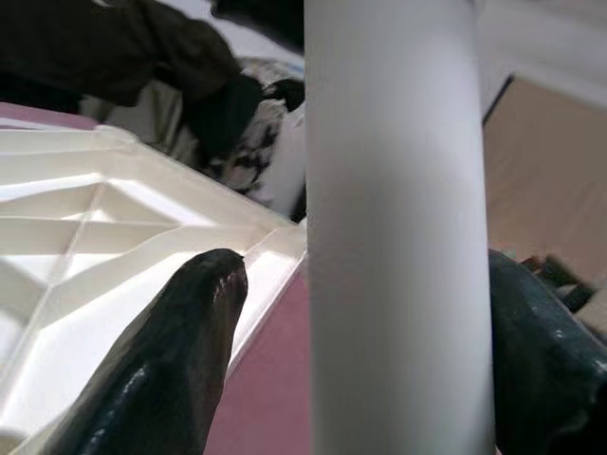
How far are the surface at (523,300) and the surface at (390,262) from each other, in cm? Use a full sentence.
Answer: The Euclidean distance from the surface at (523,300) to the surface at (390,262) measures 2.4 cm.
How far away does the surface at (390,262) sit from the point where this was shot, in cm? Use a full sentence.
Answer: The range from the camera to the surface at (390,262) is 6.2 cm.
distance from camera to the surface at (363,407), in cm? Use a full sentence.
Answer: The surface at (363,407) appears at a camera distance of 6.3 cm.
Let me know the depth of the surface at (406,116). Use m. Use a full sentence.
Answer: Looking through the camera, the surface at (406,116) is about 0.065 m away.
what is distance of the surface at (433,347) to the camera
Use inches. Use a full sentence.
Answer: Along the camera's viewing axis, the surface at (433,347) is 2.4 in out.
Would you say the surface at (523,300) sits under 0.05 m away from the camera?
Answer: Nope.
